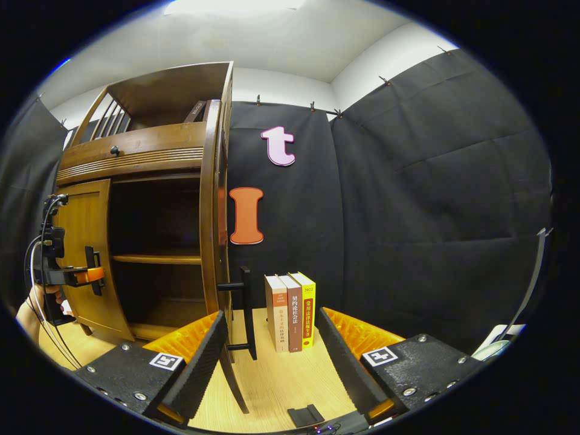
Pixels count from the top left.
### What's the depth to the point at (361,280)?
0.913 m.

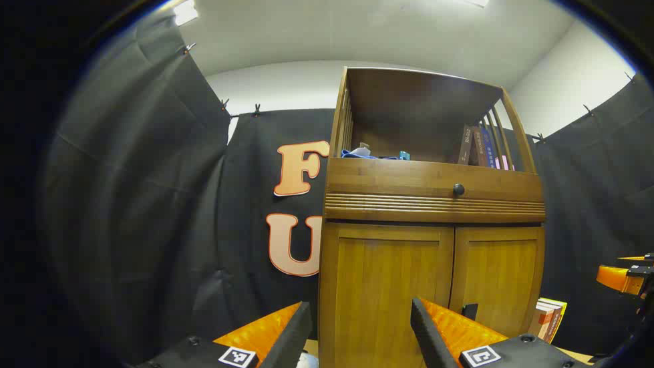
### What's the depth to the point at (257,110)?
1.309 m.

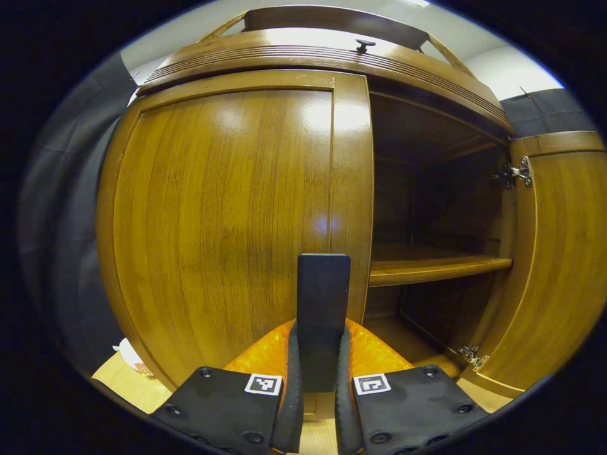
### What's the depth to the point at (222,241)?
0.154 m.

